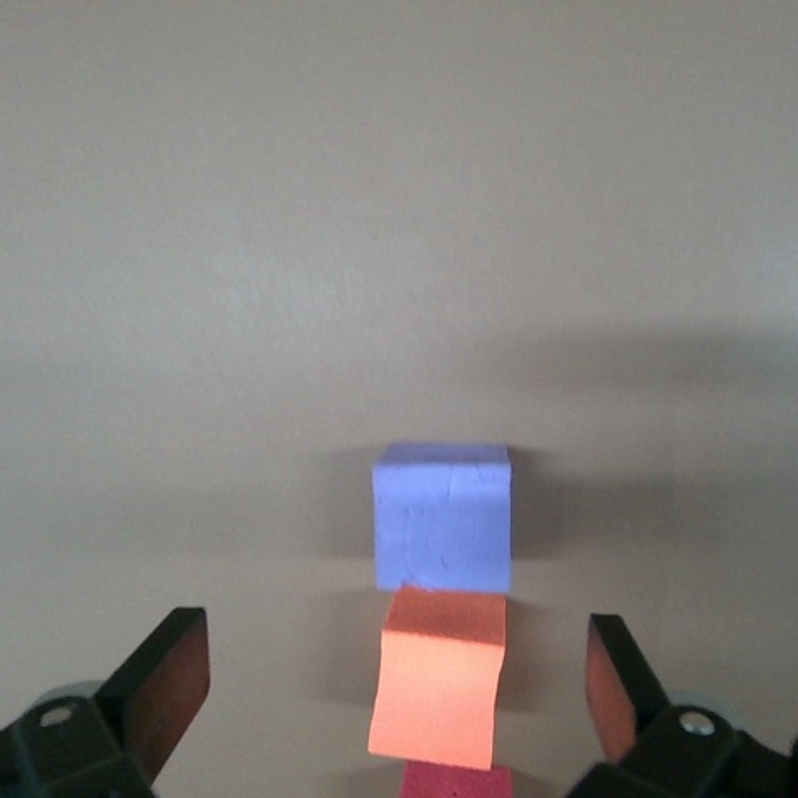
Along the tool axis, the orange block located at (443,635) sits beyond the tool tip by 0.13 m.
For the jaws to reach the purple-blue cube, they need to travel 0.01 m to the right, 0.01 m up and 0.13 m forward.
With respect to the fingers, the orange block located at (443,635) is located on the right.
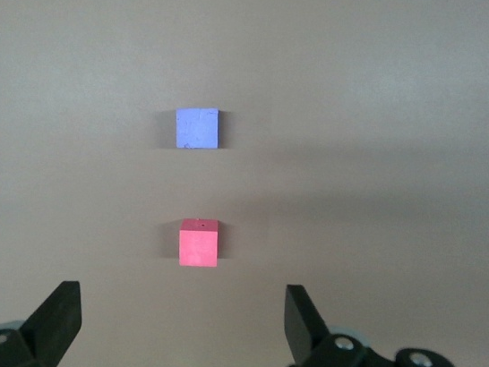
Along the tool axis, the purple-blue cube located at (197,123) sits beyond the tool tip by 0.36 m.
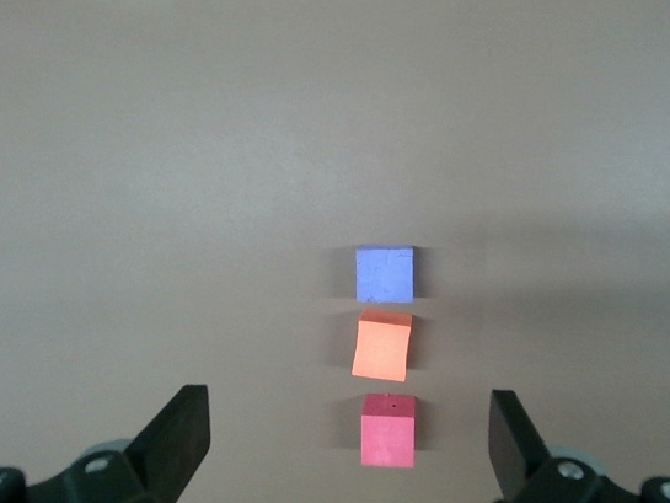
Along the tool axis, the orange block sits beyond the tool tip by 0.36 m.
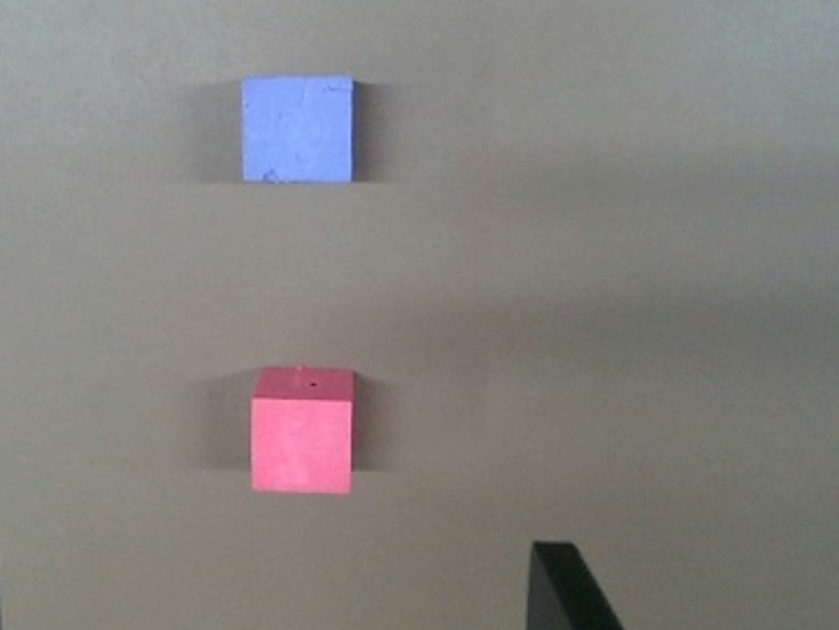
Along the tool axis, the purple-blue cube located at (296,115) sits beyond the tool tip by 0.35 m.
